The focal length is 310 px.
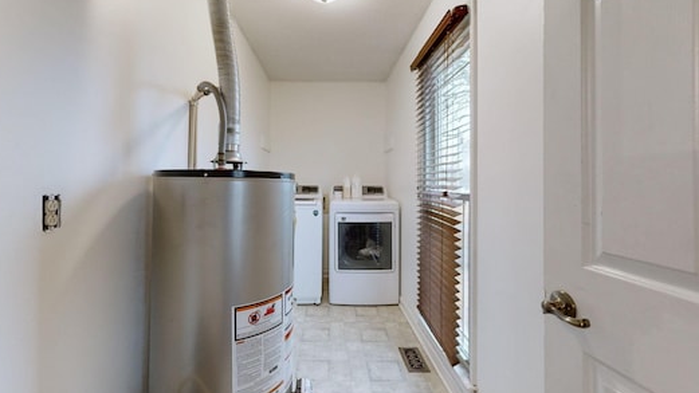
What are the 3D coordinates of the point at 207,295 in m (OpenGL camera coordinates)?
(-0.43, -0.29, -0.92)

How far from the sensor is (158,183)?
3.15ft

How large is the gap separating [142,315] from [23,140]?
0.74 meters

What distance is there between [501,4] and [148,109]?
1.45 meters

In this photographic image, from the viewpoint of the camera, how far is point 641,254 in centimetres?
63

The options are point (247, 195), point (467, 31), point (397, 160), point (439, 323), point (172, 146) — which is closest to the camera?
point (247, 195)

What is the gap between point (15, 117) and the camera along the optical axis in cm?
61

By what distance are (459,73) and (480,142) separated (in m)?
0.51

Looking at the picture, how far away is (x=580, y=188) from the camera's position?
0.74m

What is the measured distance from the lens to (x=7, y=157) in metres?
0.60

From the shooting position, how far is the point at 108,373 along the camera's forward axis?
0.94 metres

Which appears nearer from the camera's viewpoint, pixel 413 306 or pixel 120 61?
pixel 120 61

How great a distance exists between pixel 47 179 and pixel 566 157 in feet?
4.10

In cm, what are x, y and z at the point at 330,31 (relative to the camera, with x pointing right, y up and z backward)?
(-16, 132, -242)

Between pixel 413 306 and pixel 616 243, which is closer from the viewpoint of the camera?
pixel 616 243

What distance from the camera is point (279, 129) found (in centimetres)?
366

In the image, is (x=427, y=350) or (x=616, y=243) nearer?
(x=616, y=243)

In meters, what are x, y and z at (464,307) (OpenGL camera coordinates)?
(0.59, -0.58, -1.73)

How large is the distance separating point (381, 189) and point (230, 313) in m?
2.93

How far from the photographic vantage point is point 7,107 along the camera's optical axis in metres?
0.59

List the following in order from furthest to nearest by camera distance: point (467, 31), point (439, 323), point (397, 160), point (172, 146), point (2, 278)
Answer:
point (397, 160), point (439, 323), point (467, 31), point (172, 146), point (2, 278)

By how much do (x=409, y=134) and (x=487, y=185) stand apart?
4.47 feet

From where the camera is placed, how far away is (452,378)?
6.03 feet
